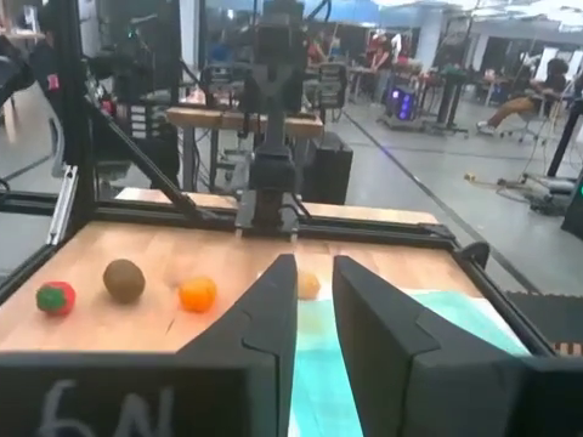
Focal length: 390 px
The distance from the camera to pixel column 129, row 245 is 26.6 inches.
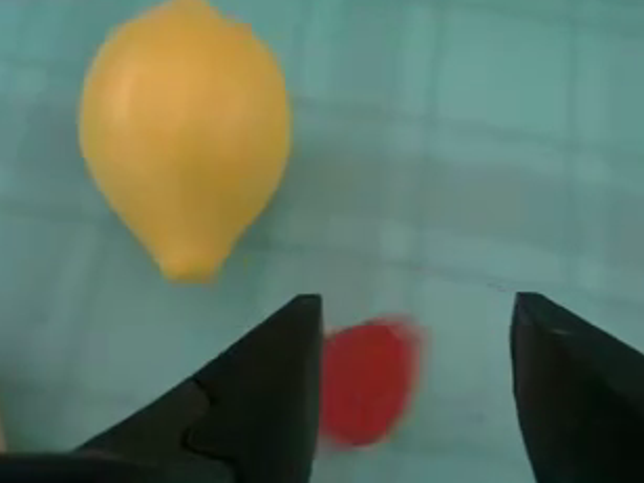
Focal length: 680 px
The distance from the camera to pixel column 26, row 122 is 6.7 inches.
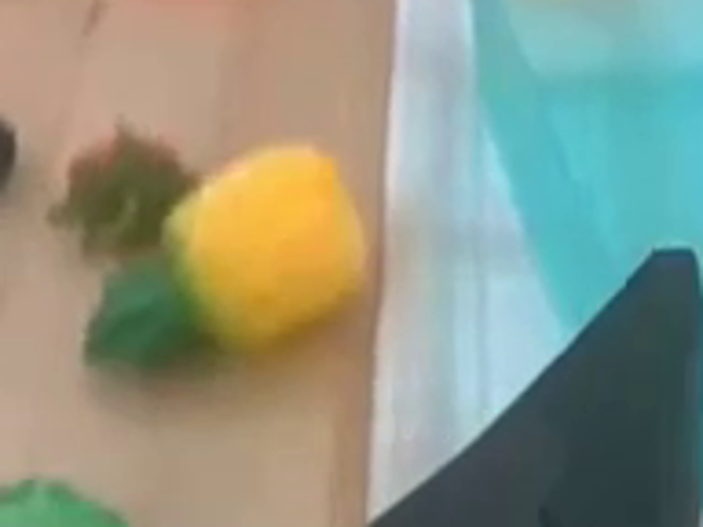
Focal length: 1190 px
The distance from the camera to pixel column 272, row 64 is 16.9 inches.
